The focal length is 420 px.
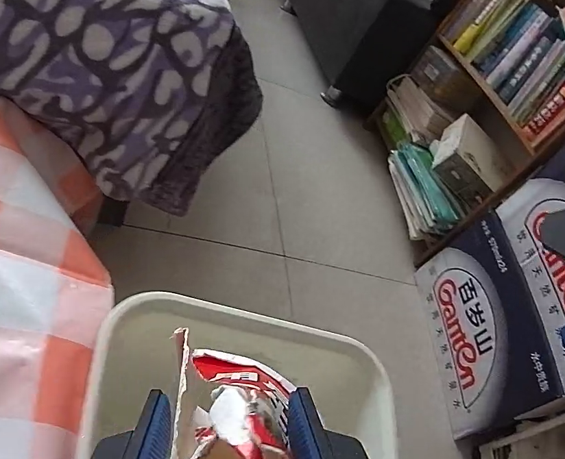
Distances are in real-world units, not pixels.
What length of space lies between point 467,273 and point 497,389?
0.223m

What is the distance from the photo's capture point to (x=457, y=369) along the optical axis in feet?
2.317

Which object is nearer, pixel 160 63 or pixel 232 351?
pixel 232 351

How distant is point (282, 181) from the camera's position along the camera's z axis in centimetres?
85.5

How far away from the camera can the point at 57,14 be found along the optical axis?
329 millimetres

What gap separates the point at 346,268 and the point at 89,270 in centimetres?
56.9

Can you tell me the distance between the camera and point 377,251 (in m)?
0.869

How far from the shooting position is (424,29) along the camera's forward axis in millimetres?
963

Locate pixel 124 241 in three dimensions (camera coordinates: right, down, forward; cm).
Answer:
(-23.1, 1.4, 59.1)

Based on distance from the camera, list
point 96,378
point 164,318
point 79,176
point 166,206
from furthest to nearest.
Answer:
point 166,206 → point 79,176 → point 164,318 → point 96,378

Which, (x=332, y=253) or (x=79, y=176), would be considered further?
(x=332, y=253)

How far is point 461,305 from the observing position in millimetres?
737

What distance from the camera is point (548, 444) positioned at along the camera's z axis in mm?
597

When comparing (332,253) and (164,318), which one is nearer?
(164,318)

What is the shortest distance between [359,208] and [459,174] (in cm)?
23.9

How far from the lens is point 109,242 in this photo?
57.6cm

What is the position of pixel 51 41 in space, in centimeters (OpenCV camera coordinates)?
(-21.1, -19.2, 33.6)

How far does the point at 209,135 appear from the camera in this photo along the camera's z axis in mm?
479

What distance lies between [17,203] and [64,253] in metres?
0.057

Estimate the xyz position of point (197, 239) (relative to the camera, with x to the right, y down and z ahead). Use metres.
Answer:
(-0.134, 0.015, 0.658)

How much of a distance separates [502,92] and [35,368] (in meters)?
0.971

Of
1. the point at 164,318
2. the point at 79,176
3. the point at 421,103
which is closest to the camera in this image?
the point at 164,318

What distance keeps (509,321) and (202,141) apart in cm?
56.1
